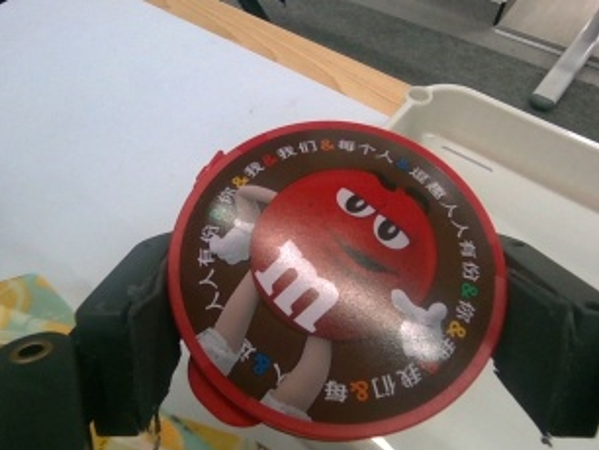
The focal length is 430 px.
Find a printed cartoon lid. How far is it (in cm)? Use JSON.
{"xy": [335, 265], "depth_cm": 8.2}
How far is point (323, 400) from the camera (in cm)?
7.3
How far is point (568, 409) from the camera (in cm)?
7.0
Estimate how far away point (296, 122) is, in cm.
30.1
